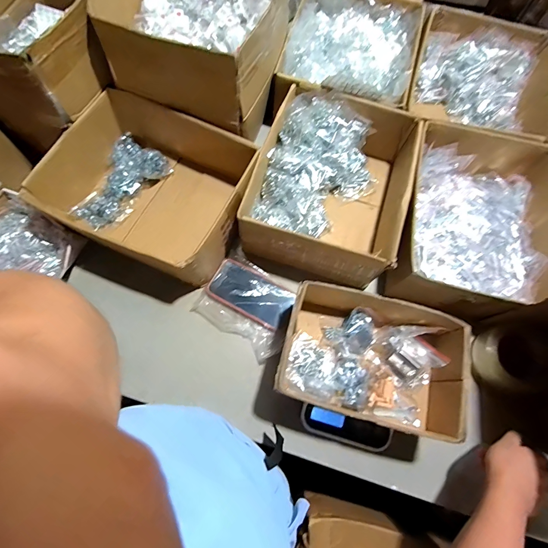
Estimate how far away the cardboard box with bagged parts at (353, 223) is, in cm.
61.9
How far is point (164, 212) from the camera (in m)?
0.550
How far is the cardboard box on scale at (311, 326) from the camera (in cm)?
50.2
